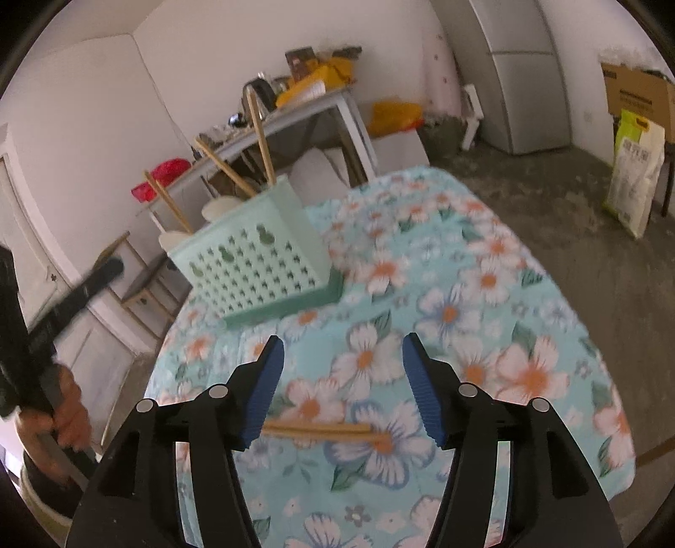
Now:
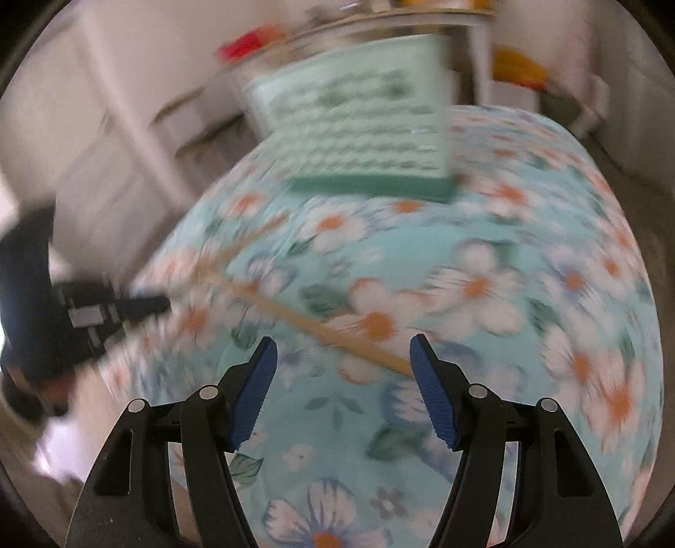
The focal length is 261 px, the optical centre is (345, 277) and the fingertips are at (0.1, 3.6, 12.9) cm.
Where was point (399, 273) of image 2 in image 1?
[313, 369]
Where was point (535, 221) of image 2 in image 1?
[406, 283]
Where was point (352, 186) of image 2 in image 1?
[267, 314]
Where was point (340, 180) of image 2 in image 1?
[258, 311]
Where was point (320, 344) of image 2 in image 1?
[277, 433]
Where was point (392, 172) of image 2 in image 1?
[291, 294]
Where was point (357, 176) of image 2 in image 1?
[268, 304]
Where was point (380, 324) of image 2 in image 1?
[310, 407]
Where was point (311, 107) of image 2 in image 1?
[216, 262]
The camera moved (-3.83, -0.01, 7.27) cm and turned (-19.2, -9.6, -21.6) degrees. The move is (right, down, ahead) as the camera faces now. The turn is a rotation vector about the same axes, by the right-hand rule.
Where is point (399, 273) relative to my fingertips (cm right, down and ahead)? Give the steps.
In image 1: (313, 369)
Lens distortion: too large to triangulate
Depth by eye ~ 16.1 cm
Right of the camera = (x - centre x) * depth / focal length = (399 - 345) * 16.1 / 261 = 3.3 cm
Down from the camera = (y - centre y) * depth / focal length = (273 - 277) * 16.1 / 261 = -0.2 cm
Offset = (right, down, depth) - fingertips = (3.3, -0.2, 16.1) - (0.1, 3.6, 12.9) = (3.2, -3.8, 3.2) cm
Would closing now pinch that exact spot? no
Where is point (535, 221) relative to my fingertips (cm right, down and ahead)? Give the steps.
In image 1: (406, 283)
Lens distortion: too large to triangulate
Depth by eye ~ 16.1 cm
Right of the camera ~ 15.0 cm
Down from the camera ~ -4.4 cm
Offset = (right, down, depth) - fingertips = (15.0, -4.4, 16.1) - (0.1, 3.6, 12.9) = (14.9, -8.0, 3.2) cm
Would closing now pinch that exact spot? no
